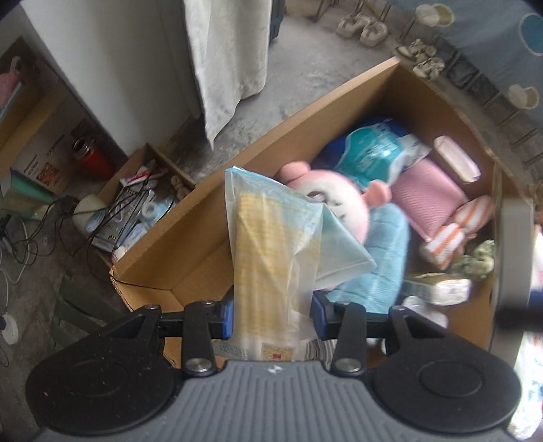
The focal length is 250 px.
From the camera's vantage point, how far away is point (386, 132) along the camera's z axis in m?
0.27

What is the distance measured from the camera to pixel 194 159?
0.72 meters

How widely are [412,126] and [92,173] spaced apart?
89.7 cm

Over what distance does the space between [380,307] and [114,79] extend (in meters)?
0.62

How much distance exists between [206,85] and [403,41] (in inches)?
45.92

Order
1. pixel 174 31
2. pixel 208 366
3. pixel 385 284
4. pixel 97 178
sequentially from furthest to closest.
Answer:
1. pixel 97 178
2. pixel 174 31
3. pixel 385 284
4. pixel 208 366

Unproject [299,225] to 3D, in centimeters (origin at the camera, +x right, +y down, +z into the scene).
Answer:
(1.3, -0.3, 13.1)

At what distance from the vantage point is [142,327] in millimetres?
75

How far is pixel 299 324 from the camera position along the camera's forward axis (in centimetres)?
12.4

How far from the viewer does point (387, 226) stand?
243 mm

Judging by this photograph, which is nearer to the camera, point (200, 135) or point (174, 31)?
point (174, 31)

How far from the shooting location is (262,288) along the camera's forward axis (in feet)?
0.41

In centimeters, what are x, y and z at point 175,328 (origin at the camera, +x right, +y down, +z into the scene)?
(-3.7, 3.6, 8.5)

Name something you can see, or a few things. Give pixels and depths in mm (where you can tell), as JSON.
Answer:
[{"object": "light blue towel", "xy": [380, 265]}, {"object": "green-and-white crumpled rag", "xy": [475, 258], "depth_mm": 222}, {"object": "pink cloth", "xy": [428, 197], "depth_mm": 261}, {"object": "big cardboard box", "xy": [204, 218], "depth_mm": 195}, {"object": "clear plastic bag", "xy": [272, 245]}, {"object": "pink plush toy", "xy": [336, 201], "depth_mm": 213}]

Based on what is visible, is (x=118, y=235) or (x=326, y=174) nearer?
(x=326, y=174)

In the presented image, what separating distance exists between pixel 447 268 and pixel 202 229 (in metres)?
0.28

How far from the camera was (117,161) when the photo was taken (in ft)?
2.09

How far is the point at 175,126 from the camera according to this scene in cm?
69.2
